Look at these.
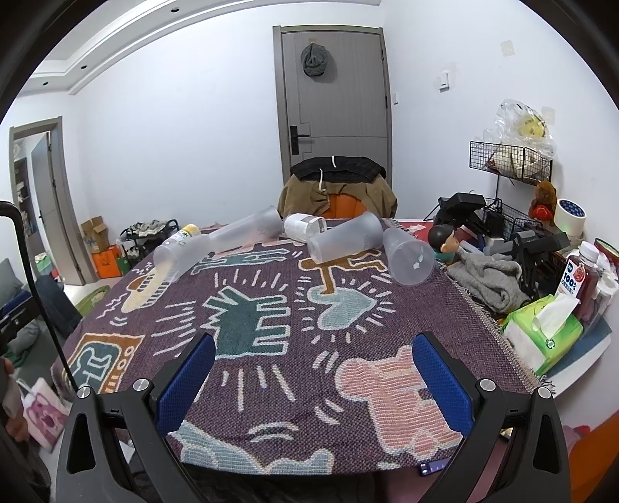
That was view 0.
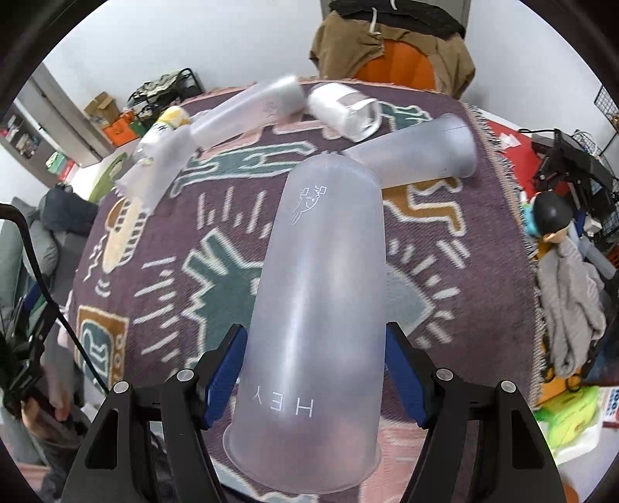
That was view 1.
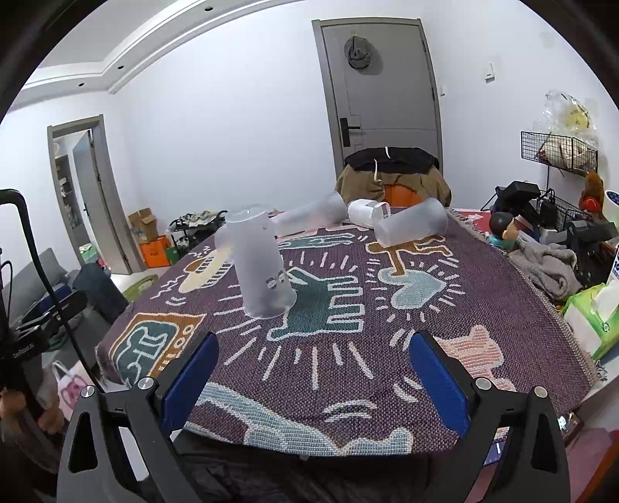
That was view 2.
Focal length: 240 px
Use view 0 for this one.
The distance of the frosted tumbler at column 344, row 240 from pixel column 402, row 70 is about 153 centimetres.
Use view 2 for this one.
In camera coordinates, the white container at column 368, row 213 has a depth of 54 centimetres.
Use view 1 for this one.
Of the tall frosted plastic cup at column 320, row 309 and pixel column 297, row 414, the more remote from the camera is the tall frosted plastic cup at column 320, row 309.
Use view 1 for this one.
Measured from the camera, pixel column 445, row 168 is 24 centimetres away.
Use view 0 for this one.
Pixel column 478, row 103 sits 61 centimetres from the camera.
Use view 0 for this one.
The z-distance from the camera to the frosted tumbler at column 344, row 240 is 48 centimetres.
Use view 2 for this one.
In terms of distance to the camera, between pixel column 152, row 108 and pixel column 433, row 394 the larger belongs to pixel column 152, row 108.
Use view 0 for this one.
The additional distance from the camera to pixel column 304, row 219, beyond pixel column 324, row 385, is 31 centimetres.
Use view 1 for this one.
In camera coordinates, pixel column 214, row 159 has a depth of 33 centimetres.
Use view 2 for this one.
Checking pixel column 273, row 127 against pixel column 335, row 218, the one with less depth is pixel column 335, row 218.
